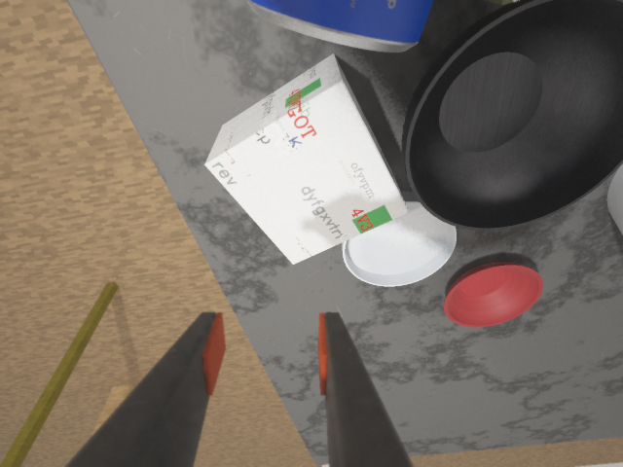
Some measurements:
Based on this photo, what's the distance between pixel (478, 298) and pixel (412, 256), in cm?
10.2 cm
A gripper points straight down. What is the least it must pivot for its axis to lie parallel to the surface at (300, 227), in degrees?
90°
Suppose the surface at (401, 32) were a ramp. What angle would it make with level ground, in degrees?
36°
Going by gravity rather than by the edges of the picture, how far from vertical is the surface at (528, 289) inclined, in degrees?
38°
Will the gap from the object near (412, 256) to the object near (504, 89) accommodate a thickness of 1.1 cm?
yes
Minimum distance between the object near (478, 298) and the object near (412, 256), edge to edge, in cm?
2.2 cm
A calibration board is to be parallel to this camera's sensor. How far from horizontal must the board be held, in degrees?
39°
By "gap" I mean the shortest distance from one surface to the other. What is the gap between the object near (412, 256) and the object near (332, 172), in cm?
1.8 cm
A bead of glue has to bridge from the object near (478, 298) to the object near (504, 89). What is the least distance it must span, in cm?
7.1 cm
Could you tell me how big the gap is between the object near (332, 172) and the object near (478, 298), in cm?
12.5 cm
